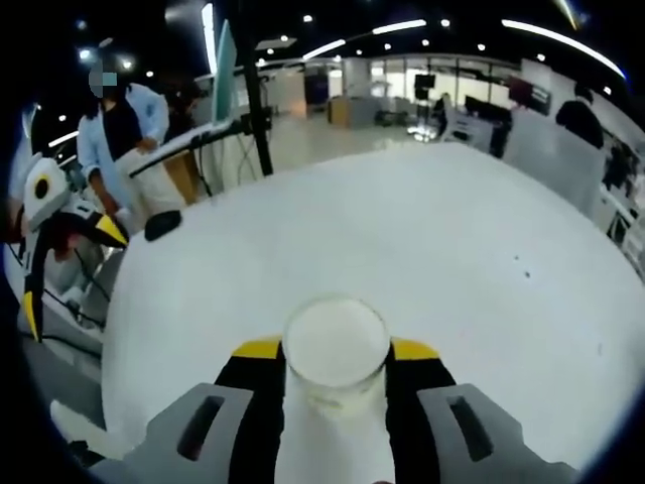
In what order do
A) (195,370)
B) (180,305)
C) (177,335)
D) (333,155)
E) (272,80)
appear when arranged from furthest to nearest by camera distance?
(272,80), (333,155), (180,305), (177,335), (195,370)

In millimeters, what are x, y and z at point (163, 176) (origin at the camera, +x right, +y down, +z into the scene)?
(-921, -372, 848)

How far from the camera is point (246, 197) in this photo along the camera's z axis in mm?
403

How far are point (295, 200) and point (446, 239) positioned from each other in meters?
0.258

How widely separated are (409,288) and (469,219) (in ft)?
0.639

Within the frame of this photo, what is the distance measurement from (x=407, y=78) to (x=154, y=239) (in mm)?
5228

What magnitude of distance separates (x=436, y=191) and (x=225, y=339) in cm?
42.4

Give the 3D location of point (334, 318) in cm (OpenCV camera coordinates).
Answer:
(0.0, 3.5, 9.9)

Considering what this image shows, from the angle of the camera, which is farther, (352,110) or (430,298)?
(352,110)

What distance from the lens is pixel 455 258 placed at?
242 mm

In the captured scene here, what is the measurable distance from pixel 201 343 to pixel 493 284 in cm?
33.4

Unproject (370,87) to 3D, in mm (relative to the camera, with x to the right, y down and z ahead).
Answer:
(831, -3551, 3799)

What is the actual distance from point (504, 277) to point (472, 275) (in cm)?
5.3

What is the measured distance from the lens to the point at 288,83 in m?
4.006

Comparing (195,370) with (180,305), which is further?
(180,305)

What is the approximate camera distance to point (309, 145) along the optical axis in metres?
3.443

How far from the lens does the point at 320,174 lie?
457 mm

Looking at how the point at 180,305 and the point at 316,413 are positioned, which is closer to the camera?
the point at 316,413

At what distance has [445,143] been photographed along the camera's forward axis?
0.721 m

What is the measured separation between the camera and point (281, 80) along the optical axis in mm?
3947

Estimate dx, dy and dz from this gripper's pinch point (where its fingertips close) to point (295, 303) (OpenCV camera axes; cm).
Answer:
(-4.9, 0.3, 8.3)

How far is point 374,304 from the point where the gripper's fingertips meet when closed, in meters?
0.083

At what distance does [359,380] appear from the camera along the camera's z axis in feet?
0.247

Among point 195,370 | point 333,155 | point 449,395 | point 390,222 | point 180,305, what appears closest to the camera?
point 449,395

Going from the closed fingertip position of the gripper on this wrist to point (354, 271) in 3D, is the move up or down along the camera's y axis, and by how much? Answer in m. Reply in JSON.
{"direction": "up", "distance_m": 0.026}

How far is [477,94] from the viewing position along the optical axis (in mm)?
2952

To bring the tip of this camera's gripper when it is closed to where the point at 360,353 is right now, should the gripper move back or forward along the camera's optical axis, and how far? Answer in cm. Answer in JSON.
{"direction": "back", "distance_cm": 4.3}
